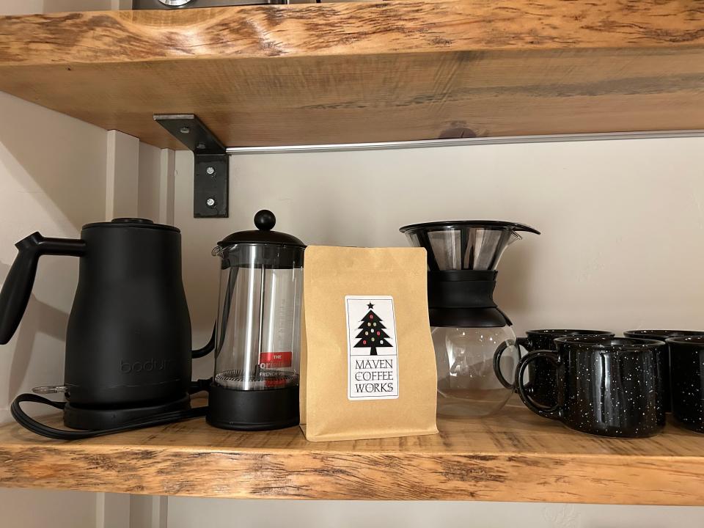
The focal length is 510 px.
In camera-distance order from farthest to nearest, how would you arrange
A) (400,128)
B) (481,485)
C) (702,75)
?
1. (400,128)
2. (702,75)
3. (481,485)

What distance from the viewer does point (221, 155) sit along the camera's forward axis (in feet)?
3.08

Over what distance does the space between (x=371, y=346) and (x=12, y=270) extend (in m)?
0.43

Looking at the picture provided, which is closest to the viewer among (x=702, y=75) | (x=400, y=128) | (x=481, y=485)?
(x=481, y=485)

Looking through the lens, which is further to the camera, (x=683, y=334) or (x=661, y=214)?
(x=661, y=214)

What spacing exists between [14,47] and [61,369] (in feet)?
1.44

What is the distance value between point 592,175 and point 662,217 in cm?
14

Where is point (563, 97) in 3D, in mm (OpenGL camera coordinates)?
(295, 232, -712)

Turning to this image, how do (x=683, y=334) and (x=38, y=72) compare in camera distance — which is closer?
(x=38, y=72)

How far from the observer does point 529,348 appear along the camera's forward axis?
73cm

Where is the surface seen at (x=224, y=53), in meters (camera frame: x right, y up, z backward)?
(-0.14, 0.23, -0.57)

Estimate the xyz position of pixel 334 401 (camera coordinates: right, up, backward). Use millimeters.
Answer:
(-20, -161, -598)

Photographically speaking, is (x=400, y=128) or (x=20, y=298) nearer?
(x=20, y=298)

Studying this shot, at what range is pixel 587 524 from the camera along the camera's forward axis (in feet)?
2.83

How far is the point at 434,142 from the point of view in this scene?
0.91m

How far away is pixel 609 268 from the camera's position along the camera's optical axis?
2.90 ft

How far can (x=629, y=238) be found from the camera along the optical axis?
885 millimetres

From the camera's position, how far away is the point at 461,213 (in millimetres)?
912

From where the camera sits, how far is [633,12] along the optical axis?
0.55 m

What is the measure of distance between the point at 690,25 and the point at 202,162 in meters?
0.76

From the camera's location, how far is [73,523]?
0.75 m

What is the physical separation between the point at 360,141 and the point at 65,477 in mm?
661

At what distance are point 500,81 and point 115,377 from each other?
0.60m
